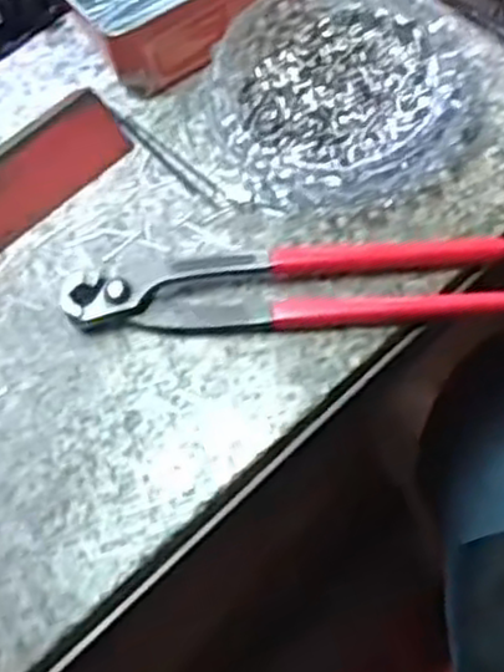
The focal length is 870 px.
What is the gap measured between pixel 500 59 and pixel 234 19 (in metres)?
0.136

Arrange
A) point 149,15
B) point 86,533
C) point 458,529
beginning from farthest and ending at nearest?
point 458,529, point 149,15, point 86,533

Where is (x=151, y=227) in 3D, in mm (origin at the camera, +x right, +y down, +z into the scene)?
(-49, -53, 423)

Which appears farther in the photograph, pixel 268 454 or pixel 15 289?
pixel 15 289

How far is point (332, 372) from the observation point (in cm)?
38.2

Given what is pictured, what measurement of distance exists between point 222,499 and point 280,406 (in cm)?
4.6

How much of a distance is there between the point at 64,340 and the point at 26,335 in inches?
0.72

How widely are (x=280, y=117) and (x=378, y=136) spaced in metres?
0.048

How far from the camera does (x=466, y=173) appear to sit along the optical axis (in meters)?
0.410

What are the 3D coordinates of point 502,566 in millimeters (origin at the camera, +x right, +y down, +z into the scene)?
(141, 130, 492)

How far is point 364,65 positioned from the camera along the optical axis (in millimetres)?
423

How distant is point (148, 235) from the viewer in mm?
422

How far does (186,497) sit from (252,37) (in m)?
0.225

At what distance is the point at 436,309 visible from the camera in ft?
1.254

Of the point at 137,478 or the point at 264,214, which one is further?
the point at 264,214

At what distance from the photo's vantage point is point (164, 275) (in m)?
0.396

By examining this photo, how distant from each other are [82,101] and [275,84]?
0.310ft

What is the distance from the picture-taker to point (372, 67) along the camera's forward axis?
0.421m

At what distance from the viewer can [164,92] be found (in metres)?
0.449

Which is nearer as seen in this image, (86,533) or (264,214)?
(86,533)

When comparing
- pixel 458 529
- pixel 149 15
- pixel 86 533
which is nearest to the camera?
pixel 86 533

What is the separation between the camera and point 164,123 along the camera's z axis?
443 mm

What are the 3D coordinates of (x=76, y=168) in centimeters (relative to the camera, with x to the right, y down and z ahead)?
(-8.8, -8.4, 43.8)
